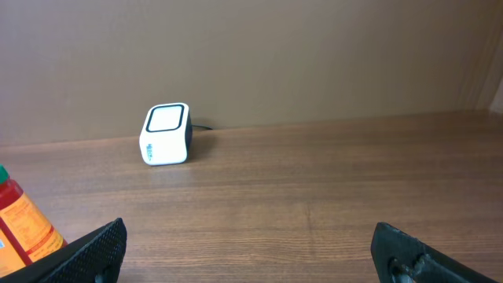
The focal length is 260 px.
Determine how far the end effector tips are from the bottle @ x=30, y=238.
Options: 477 millimeters | 921 millimeters | 247 millimeters | 128 millimeters
Answer: 247 millimeters
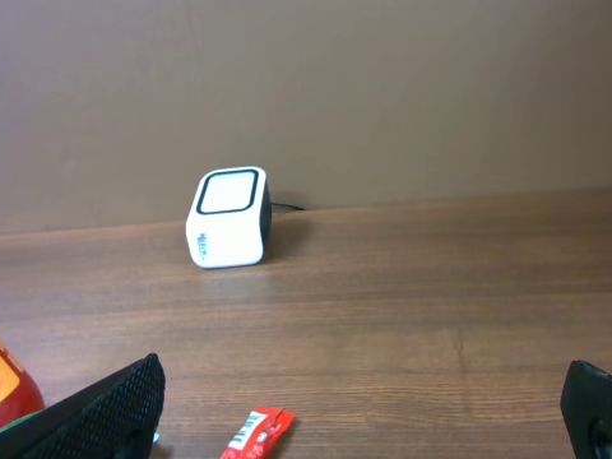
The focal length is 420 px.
Determine how far the end effector tips are from the bottle @ x=0, y=395.
Options: 1128 millimeters | 588 millimeters | 307 millimeters
Answer: 307 millimeters
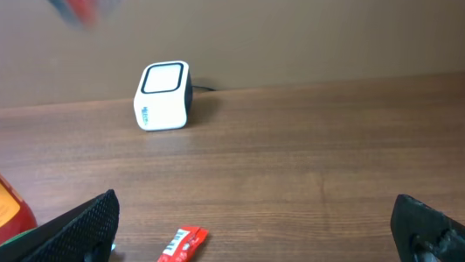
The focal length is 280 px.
Determine how far the end effector tips are from the bottle @ x=6, y=217.
Options: 644 millimeters | 306 millimeters
Answer: 306 millimeters
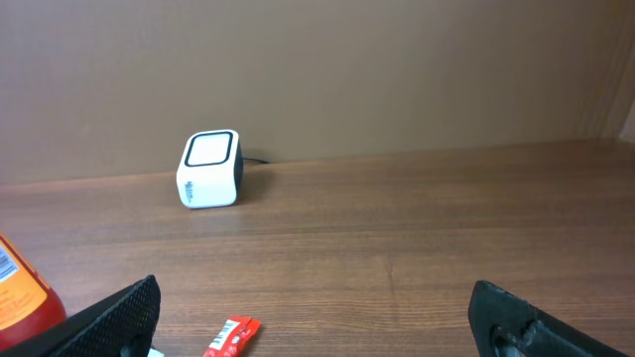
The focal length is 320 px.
Determine how far the end effector tips are from the bottle @ x=32, y=307.
Options: 570 millimeters | 307 millimeters
Answer: 307 millimeters
